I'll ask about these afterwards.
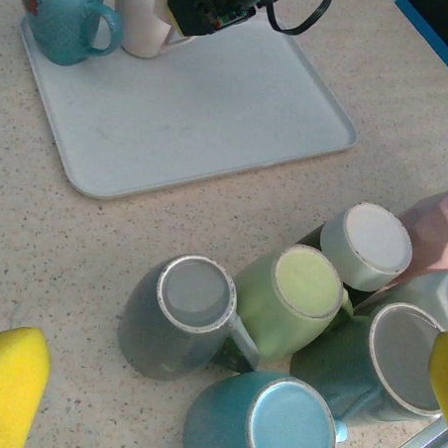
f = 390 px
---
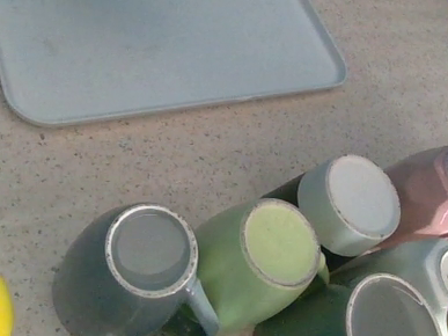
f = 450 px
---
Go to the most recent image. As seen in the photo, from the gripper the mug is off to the left.
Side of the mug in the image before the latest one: left.
